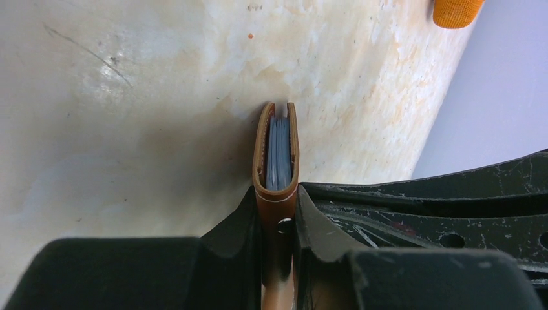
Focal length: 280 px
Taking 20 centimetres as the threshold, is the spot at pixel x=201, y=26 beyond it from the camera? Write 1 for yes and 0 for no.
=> 0
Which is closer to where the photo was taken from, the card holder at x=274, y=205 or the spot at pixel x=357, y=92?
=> The card holder at x=274, y=205 is the nearer one.
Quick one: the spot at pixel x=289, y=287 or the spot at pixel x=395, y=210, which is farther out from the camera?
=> My answer is the spot at pixel x=395, y=210.
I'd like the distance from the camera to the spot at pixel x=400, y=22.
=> Around 25.8 centimetres.
